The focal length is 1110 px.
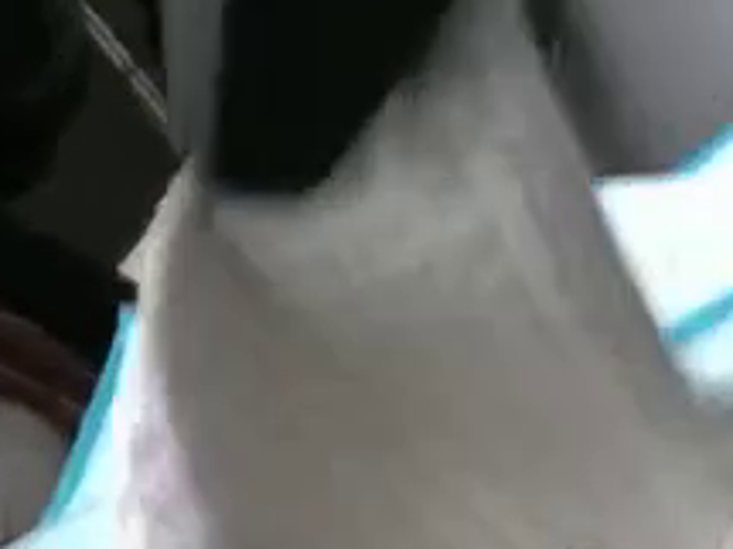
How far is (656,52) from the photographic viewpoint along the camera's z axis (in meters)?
0.405

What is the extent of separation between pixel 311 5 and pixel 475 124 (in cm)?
2.6

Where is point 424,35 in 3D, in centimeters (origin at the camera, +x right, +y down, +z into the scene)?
(0.5, -2.0, 9.9)

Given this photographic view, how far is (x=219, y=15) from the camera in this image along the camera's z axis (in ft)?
0.312

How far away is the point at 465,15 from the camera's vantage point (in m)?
0.101

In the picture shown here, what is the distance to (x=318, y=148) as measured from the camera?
0.103 metres

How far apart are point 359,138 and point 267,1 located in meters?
0.017

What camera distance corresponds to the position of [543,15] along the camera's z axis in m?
0.477

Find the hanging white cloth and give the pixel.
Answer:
[380,482]

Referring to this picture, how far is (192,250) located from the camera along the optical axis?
107mm

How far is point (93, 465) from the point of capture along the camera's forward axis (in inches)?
14.71

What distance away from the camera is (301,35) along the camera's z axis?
9.5cm

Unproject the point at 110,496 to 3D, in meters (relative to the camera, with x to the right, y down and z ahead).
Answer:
(-0.084, 0.072, 0.351)

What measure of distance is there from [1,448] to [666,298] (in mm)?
718

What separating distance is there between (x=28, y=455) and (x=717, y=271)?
2.382 ft
